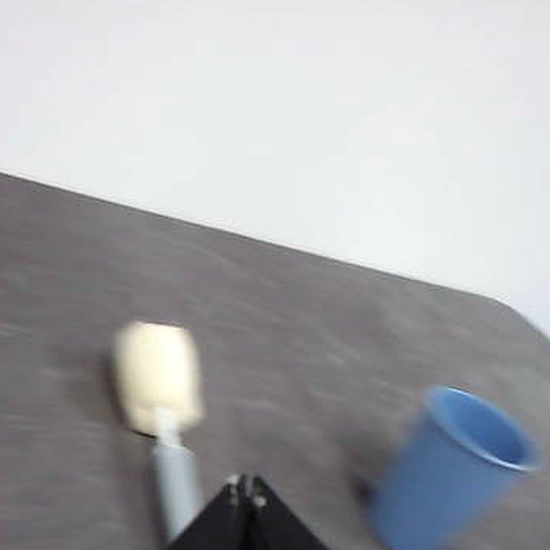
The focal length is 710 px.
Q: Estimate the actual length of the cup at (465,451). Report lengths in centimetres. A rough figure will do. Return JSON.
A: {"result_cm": 13}
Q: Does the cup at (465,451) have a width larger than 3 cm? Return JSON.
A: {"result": true}
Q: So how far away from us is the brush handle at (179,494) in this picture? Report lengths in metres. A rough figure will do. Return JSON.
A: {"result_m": 0.43}
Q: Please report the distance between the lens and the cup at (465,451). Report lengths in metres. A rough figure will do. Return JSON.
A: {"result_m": 0.46}
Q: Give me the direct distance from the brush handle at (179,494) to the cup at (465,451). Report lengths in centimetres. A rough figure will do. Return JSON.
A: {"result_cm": 19}
